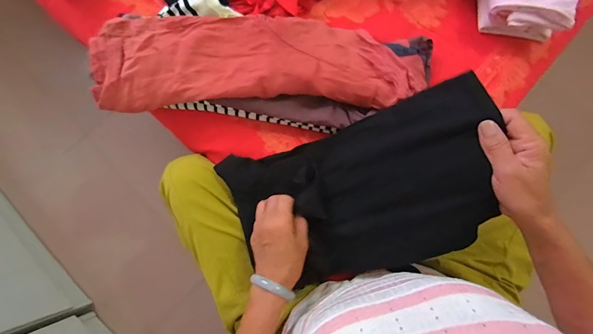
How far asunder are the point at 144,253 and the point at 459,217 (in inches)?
35.61

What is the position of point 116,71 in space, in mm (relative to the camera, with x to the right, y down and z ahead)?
(-282, -150, 473)

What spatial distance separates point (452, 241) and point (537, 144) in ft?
0.533

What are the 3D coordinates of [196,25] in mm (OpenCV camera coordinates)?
(-154, -217, 463)

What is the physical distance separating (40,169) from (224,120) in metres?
0.755

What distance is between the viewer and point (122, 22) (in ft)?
1.550

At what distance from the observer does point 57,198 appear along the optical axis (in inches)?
34.54

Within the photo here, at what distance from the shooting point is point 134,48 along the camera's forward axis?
0.471 meters

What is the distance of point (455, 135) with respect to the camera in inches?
15.03

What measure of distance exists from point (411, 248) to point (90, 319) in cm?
84.8

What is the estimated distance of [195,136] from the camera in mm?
524

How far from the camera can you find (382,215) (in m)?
0.453

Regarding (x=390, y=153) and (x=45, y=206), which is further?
(x=45, y=206)

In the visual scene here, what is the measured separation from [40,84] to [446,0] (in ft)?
4.062

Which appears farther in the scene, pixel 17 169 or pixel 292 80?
pixel 17 169

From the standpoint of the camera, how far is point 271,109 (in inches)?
18.85

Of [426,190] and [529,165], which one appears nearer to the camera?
[529,165]

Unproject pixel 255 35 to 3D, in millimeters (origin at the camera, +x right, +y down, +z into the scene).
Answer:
(-60, -196, 448)

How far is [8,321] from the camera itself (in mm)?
657

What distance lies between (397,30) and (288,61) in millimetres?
262

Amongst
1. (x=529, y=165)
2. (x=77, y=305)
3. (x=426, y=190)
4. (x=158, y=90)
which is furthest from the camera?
(x=77, y=305)

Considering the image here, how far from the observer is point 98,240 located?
0.900m

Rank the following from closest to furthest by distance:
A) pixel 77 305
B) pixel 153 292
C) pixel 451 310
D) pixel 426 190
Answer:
pixel 451 310, pixel 426 190, pixel 77 305, pixel 153 292
